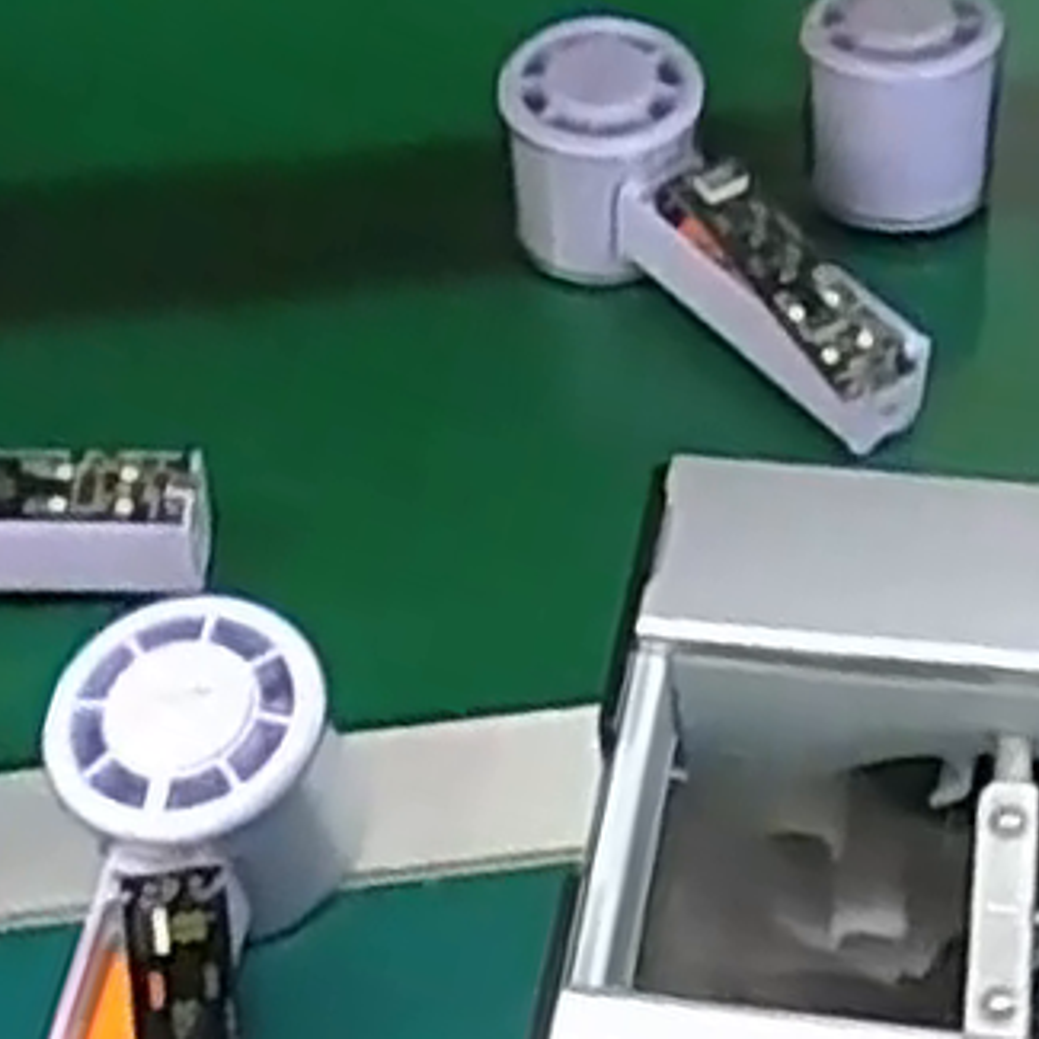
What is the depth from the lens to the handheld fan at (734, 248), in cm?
56.9
